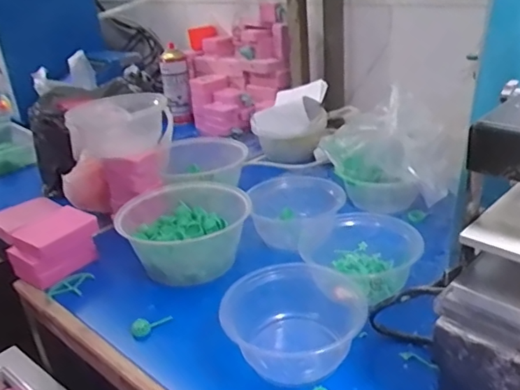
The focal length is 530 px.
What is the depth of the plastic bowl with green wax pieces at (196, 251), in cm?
69.3
